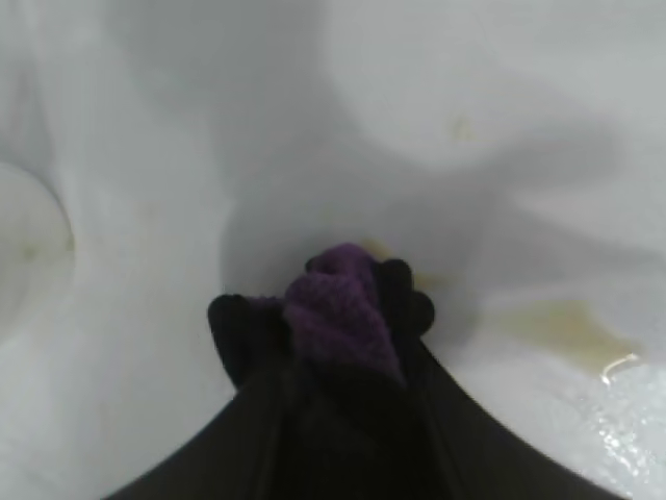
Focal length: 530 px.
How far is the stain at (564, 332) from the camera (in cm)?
12.6
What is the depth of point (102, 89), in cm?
14.4
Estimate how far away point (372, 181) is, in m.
0.132
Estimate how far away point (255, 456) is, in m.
0.073
